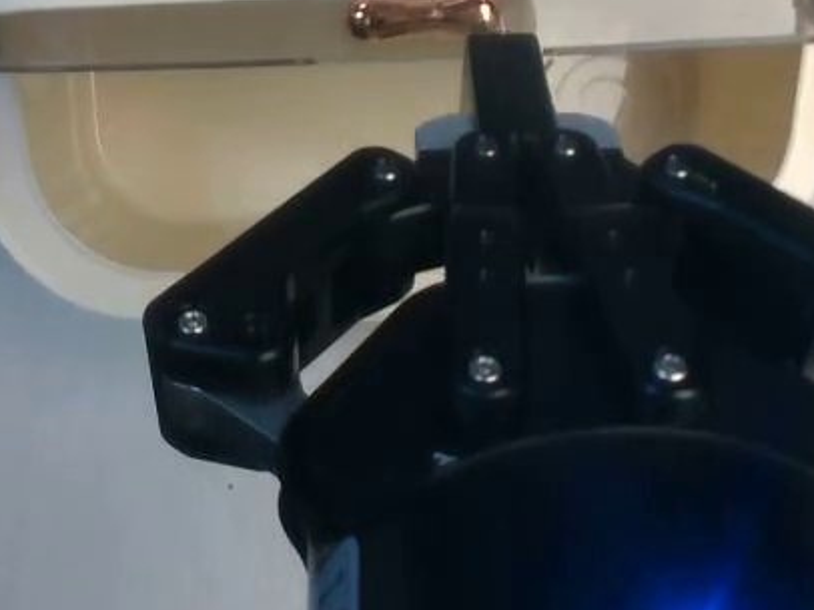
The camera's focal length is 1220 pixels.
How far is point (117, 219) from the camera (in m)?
0.59
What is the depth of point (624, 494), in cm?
11.7
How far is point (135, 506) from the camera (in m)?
0.66
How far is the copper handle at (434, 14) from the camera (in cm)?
35.0
